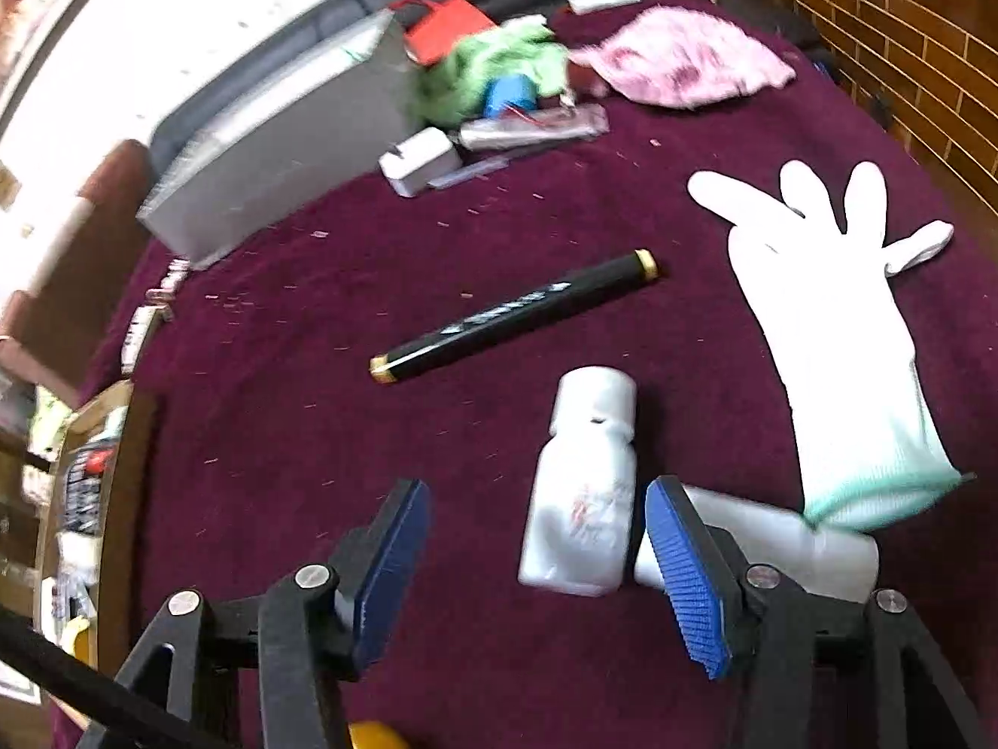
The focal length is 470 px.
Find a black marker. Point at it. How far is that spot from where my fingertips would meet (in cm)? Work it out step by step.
Where the fingertips would meet: pixel (538, 498), depth: about 12.9 cm
Black marker: pixel (516, 315), depth: about 21.6 cm
Ahead = object depth - fingertip depth = 21.6 - 12.9 = 8.7 cm
Right of the fingertips: about -0.9 cm
Down from the fingertips: about -6.2 cm
Total distance = sqrt(ahead^2 + right^2 + down^2) = sqrt(8.7^2 + (-0.9)^2 + (-6.2)^2) = 10.7 cm
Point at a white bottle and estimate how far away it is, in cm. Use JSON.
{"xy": [582, 492], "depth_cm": 15.0}
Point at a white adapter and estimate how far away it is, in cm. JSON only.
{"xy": [422, 157], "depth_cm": 29.8}
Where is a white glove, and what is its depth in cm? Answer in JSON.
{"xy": [835, 320], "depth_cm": 15.6}
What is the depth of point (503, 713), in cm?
14.2
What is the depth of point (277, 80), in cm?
39.7
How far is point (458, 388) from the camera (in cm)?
22.1
